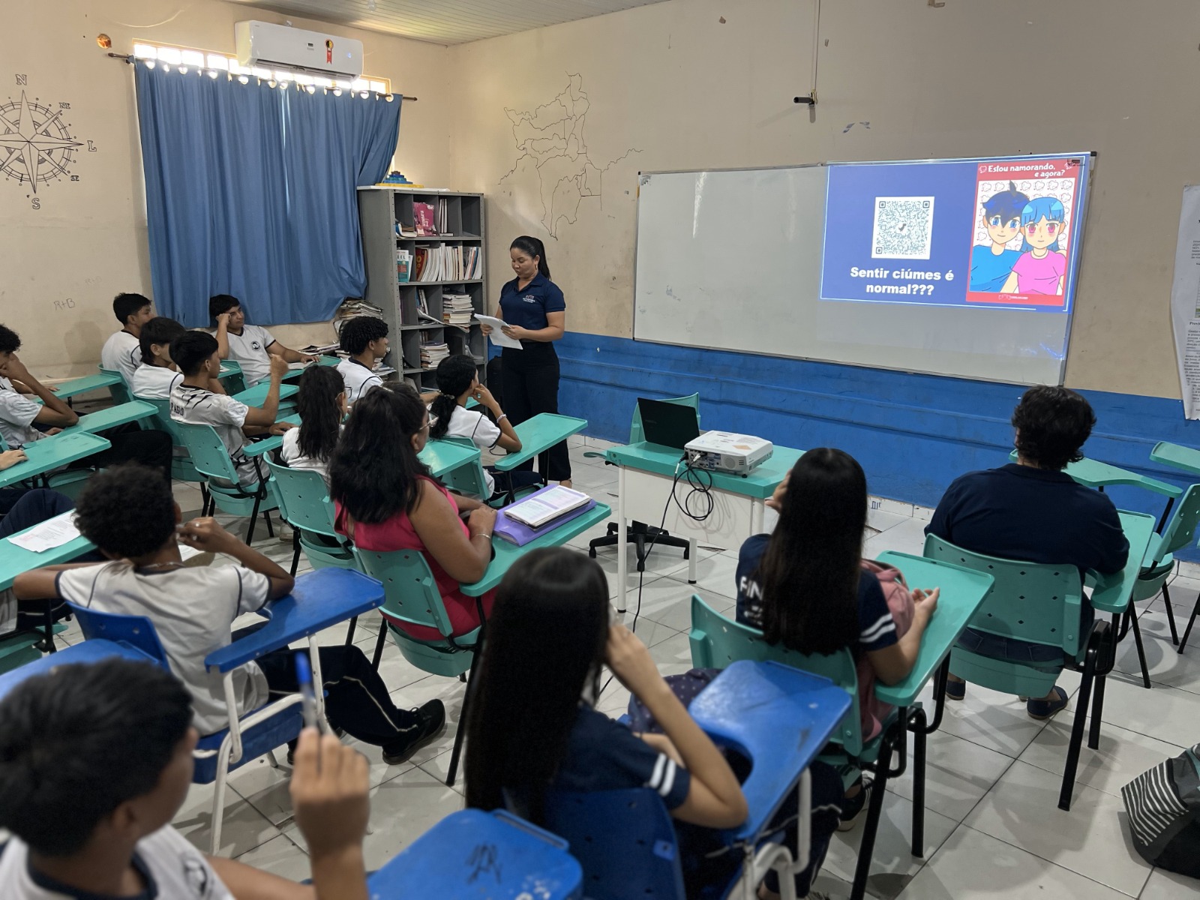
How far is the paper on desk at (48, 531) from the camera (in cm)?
234.0
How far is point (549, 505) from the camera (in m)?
2.457
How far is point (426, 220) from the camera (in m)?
6.539
